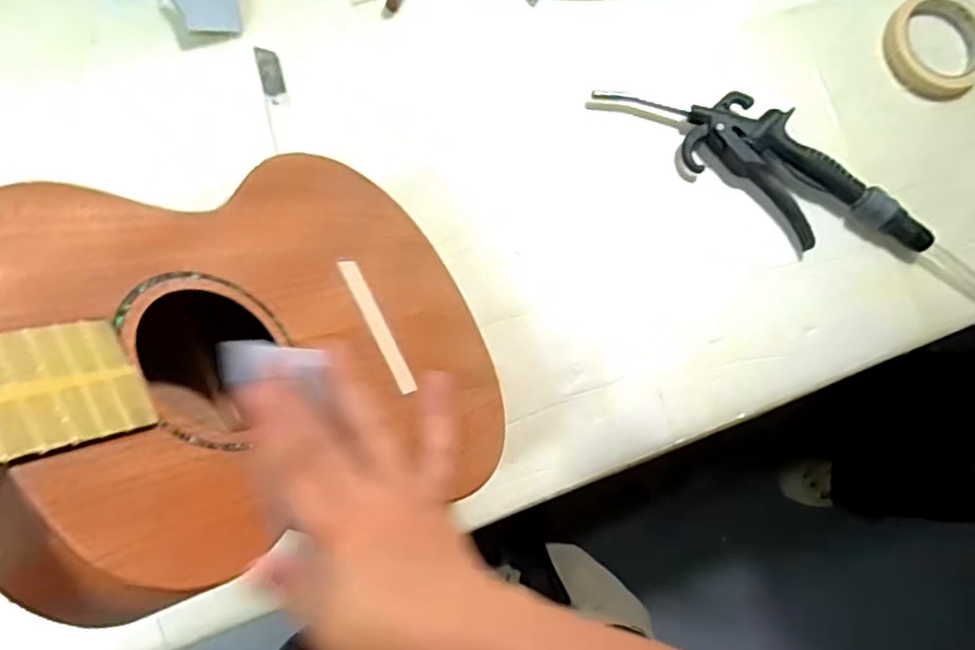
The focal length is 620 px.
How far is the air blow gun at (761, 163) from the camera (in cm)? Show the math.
Opposite edges: (592, 94), (932, 245)
Real size ≈ 32.5 cm
Size in the image = √((932 - 592)² + (245 - 94)²) = 372 px
Depth = focal length · real size / size in the image = 620 · 32.5 / 372 = 54.2 cm
